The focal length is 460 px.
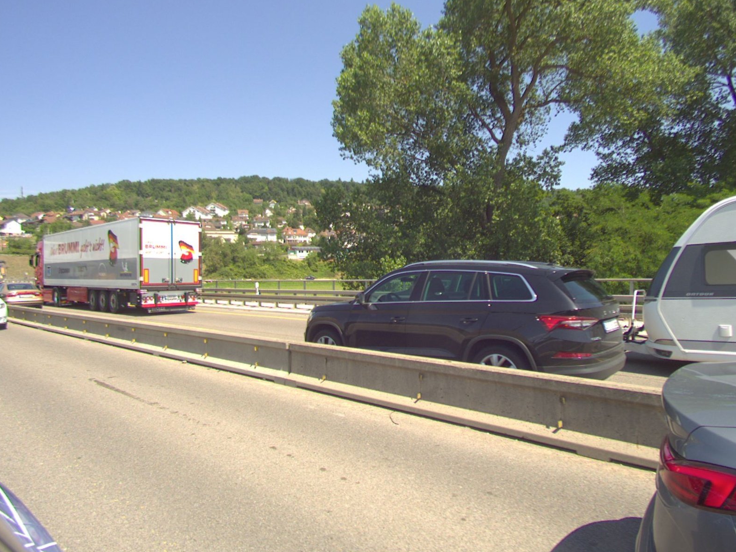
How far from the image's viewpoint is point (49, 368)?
8102mm

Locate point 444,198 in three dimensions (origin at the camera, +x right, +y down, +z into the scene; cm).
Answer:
(530, -517, 3166)

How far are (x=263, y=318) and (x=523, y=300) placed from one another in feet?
45.8

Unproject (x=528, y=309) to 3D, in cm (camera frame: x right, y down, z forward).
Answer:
(164, 33, 471)

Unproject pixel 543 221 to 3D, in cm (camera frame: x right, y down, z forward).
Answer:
(948, -284, 2471)

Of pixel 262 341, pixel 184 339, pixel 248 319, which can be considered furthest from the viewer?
pixel 248 319

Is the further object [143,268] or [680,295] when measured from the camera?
[143,268]

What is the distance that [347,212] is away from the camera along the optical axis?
1156 inches

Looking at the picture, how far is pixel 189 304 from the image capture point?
776 inches

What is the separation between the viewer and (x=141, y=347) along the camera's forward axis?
9529 mm

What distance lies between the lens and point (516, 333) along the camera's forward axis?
4.78 meters

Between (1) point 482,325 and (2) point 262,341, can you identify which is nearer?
(1) point 482,325

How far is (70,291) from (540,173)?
1051 inches

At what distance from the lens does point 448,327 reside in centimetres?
541

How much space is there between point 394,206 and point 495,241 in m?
8.45

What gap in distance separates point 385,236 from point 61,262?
1766cm

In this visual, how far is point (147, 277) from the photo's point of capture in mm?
18432

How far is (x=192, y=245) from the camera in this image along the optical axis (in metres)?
19.8

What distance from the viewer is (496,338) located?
5085 millimetres

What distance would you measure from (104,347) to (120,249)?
10.7 meters

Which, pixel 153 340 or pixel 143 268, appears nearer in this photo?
pixel 153 340

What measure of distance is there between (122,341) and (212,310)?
13220 mm

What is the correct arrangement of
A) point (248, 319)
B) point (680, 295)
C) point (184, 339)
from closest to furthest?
1. point (680, 295)
2. point (184, 339)
3. point (248, 319)
